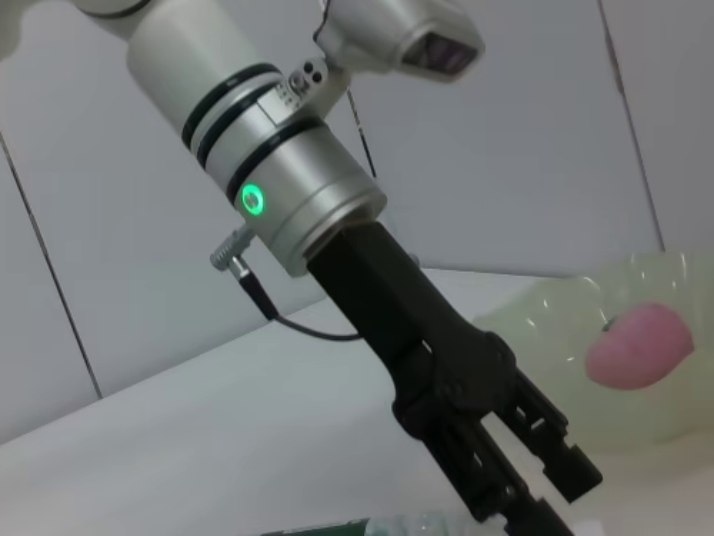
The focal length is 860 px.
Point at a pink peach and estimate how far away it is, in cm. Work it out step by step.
Pixel: (644, 343)
Endpoints: (596, 381), (680, 318)
Span in pixels = √((680 − 596)² + (381 − 318)²) = 105 px
True span ≈ 6.3 cm
Depth = focal length × true span / span in pixels = 860 × 6.3 / 105 = 51.6 cm
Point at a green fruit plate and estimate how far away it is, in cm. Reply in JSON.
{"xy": [543, 320], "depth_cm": 63.2}
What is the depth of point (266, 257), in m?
1.014
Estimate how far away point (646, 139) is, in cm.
68.3
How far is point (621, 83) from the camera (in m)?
0.686
